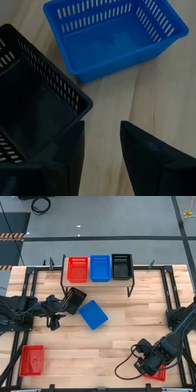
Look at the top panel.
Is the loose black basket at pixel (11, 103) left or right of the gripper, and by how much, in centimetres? It comes to 11.5 cm to the left.
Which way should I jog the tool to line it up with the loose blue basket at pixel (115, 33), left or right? Should be right.
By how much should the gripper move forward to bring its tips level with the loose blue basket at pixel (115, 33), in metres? Something like 0.203 m.
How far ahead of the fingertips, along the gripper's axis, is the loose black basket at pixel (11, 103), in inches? 5.0 in.
